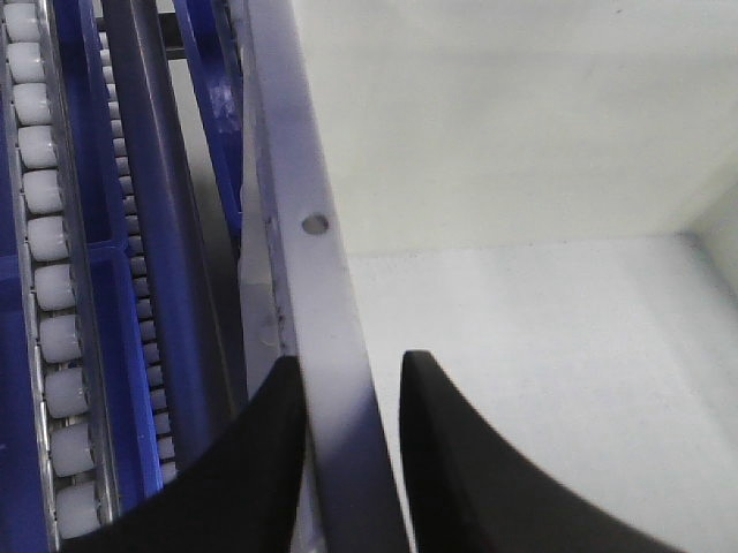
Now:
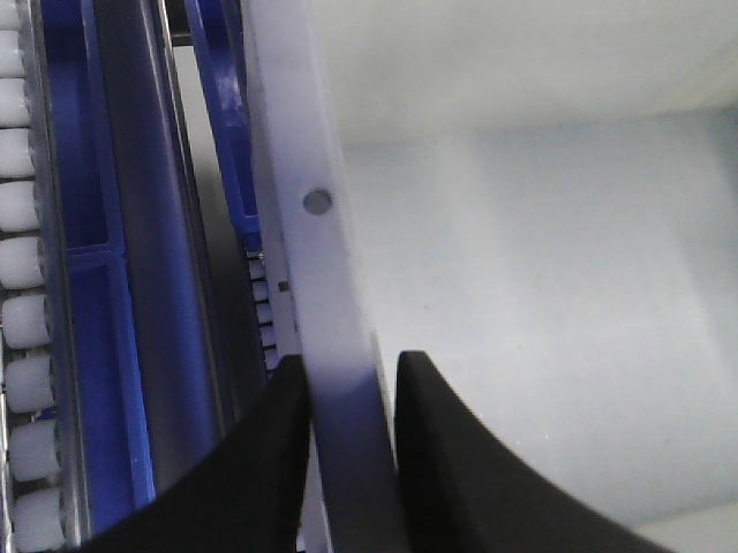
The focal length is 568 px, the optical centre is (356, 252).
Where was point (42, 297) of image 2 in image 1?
[67, 266]
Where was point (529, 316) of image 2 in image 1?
[482, 271]
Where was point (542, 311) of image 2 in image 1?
[492, 268]
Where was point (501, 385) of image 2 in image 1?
[458, 328]
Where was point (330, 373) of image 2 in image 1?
moved
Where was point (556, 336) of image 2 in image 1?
[504, 288]
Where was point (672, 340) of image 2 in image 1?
[603, 290]
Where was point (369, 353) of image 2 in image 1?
moved
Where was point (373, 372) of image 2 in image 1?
moved
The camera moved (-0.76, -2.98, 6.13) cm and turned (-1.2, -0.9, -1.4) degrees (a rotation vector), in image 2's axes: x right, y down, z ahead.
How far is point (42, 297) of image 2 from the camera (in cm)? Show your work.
Match in image 1: (67, 266)
Lens distortion: small
Corrected for the turn = (67, 266) rotated by (1.2, 0.9, 1.4) degrees = (78, 247)
Parallax in y = 247 − 297 = -50 px
Pixels from centre = 247 − 252 = -5 px
Depth = (focal length × move down − pixels from centre × move ahead) / parallax = (568 × (-2.98) − (-5) × 6.13) / (-50) = (-1692.64 − (-30.65)) / (-50) = -1661.99 / (-50) = 33.2 cm
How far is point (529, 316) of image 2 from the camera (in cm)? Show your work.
Match in image 1: (482, 271)
Lens distortion: small
Corrected for the turn = (482, 271) rotated by (1.2, 0.9, 1.4) degrees = (491, 262)
Parallax in y = 262 − 316 = -54 px
Pixels from centre = 262 − 252 = 10 px
Depth = (focal length × move down − pixels from centre × move ahead) / parallax = (568 × (-2.98) − 10 × 6.13) / (-54) = (-1692.64 − 61.3) / (-54) = -1753.94 / (-54) = 32.5 cm
